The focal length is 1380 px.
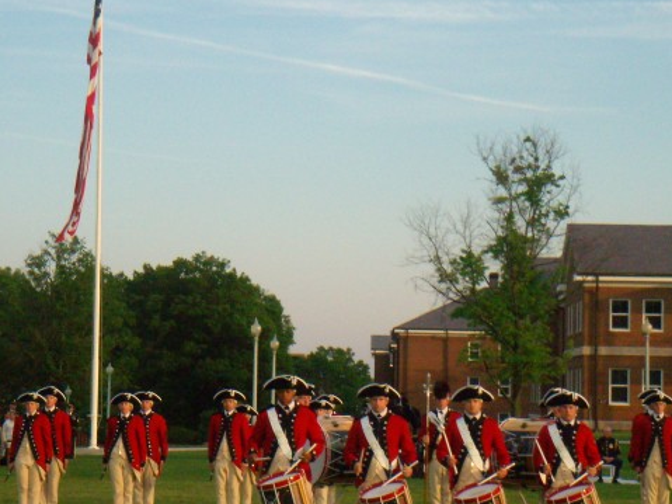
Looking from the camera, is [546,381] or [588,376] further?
[588,376]

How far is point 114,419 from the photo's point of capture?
21825mm

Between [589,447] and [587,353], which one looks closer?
[589,447]

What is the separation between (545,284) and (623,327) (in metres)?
12.8

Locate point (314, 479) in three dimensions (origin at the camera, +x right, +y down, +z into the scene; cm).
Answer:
(-32, 340, 2054)

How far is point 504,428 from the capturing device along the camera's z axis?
3011 cm

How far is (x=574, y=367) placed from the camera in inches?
2657

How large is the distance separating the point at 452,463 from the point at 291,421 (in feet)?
6.15

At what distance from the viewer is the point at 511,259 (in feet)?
171

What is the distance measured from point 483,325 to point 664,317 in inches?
598

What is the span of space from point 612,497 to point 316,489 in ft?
29.1

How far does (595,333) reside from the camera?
64151 millimetres

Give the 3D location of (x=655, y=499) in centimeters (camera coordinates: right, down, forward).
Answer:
(458, 353, 1954)

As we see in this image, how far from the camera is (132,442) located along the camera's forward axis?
21.7 metres

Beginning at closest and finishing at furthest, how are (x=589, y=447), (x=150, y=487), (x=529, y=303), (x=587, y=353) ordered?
(x=589, y=447) → (x=150, y=487) → (x=529, y=303) → (x=587, y=353)

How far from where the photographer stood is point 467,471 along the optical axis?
15.4m

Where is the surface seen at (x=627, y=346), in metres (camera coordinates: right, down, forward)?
(13.70, 4.41, 64.29)

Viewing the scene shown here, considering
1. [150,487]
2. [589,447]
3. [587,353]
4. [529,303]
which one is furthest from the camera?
[587,353]

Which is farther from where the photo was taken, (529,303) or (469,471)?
(529,303)

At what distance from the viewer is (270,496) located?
1444 cm

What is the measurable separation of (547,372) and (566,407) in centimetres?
3630

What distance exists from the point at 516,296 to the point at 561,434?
36163mm

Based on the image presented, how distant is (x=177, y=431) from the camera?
77.2m
